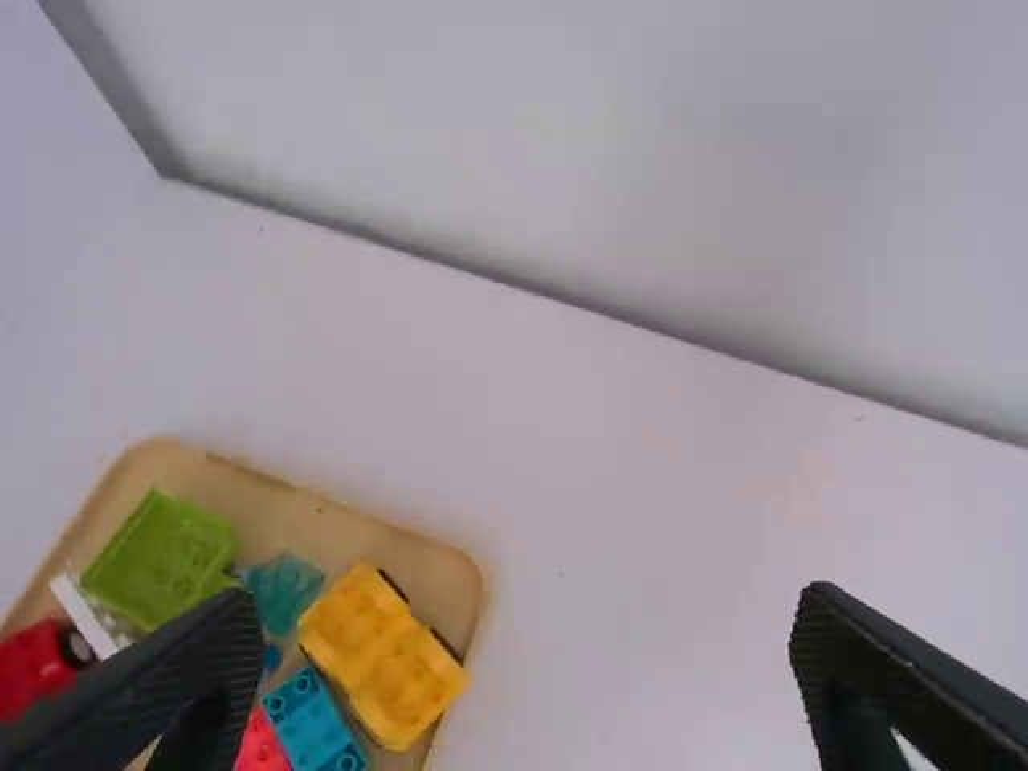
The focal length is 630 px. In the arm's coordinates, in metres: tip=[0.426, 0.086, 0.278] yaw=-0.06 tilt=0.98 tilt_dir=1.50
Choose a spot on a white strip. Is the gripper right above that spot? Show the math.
White strip: pixel (90, 617)
Where the gripper would land: (524, 714)
Offset right in the picture ≈ -0.245 m
Offset up in the picture ≈ 0.046 m
Picture right, in the arm's axes = (cos(yaw), sin(yaw)) = (cos(-0.06), sin(-0.06)) = (0.998, -0.060)
Picture up, in the arm's axes = (-sin(yaw), cos(yaw)) = (0.060, 0.998)
Move = offset right × picture right + offset up × picture up = -0.245 × (0.998, -0.060) + 0.046 × (0.060, 0.998) = (-0.242, 0.061) m
Goal = tip + move = (0.426, 0.086) + (-0.242, 0.061) = (0.184, 0.147) m
Length of the move = √((-0.242)² + 0.061²) = 0.250 m
Lined up (within 0.02 m)? 0.250 ≥ 0.02, so no
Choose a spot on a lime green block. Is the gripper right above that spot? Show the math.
Lime green block: pixel (163, 559)
Where the gripper would land: (524, 714)
Offset right in the picture ≈ -0.209 m
Offset up in the picture ≈ 0.077 m
Picture right, in the arm's axes = (cos(yaw), sin(yaw)) = (cos(-0.06), sin(-0.06)) = (0.998, -0.060)
Picture up, in the arm's axes = (-sin(yaw), cos(yaw)) = (0.060, 0.998)
Move = offset right × picture right + offset up × picture up = -0.209 × (0.998, -0.060) + 0.077 × (0.060, 0.998) = (-0.204, 0.089) m
Goal = tip + move = (0.426, 0.086) + (-0.204, 0.089) = (0.222, 0.175) m
Length of the move = √((-0.204)² + 0.089²) = 0.223 m
Lined up (within 0.02 m)? 0.223 ≥ 0.02, so no
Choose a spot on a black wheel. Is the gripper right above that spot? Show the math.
Black wheel: pixel (76, 648)
Where the gripper would land: (524, 714)
Offset right in the picture ≈ -0.257 m
Offset up in the picture ≈ 0.032 m
Picture right, in the arm's axes = (cos(yaw), sin(yaw)) = (cos(-0.06), sin(-0.06)) = (0.998, -0.060)
Picture up, in the arm's axes = (-sin(yaw), cos(yaw)) = (0.060, 0.998)
Move = offset right × picture right + offset up × picture up = -0.257 × (0.998, -0.060) + 0.032 × (0.060, 0.998) = (-0.255, 0.047) m
Goal = tip + move = (0.426, 0.086) + (-0.255, 0.047) = (0.171, 0.133) m
Length of the move = √((-0.255)² + 0.047²) = 0.259 m
Lined up (within 0.02 m)? 0.259 ≥ 0.02, so no
